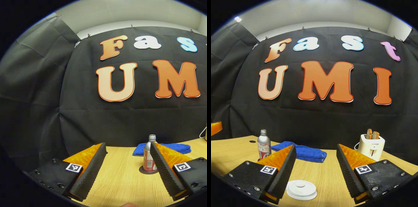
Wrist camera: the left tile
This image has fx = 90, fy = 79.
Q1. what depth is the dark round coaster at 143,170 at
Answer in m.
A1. 0.230 m.

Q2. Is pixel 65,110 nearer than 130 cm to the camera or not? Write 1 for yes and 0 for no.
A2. 1

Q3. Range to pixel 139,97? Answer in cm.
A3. 48.2 cm.

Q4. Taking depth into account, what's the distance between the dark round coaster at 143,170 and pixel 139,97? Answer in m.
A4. 0.417 m.

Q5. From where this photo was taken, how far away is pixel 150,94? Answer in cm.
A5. 45.8 cm.

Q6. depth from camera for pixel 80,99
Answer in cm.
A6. 62.9 cm.

